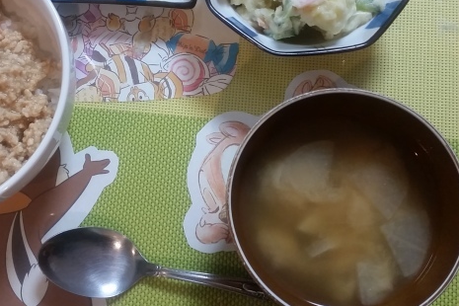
1. Along the viewing direction, how far away is the metal spoon, in mm? Leave out the unit.
406
2. What distance separates the spoon handle located at (x=214, y=281) from the metal spoon located at (x=114, y=267), in mm? Leave out the unit.
51
3. please estimate depth for the spoon handle
(in mm) Leave out the unit.
391
